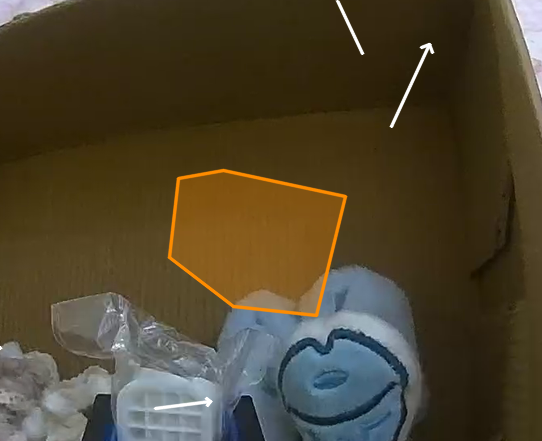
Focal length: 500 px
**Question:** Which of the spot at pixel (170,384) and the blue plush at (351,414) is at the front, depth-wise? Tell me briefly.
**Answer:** The closer one is the spot at pixel (170,384).

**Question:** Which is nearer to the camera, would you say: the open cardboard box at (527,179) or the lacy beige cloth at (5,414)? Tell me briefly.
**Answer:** It's the open cardboard box.

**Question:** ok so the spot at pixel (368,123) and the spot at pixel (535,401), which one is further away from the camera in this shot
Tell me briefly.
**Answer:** My answer is the spot at pixel (368,123).

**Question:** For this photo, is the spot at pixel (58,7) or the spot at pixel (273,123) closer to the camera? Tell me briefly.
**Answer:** That's the spot at pixel (58,7).

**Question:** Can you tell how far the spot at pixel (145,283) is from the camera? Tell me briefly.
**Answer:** It's about 22.6 cm away.

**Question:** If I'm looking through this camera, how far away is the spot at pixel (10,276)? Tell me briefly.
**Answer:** Close to 24.6 cm.

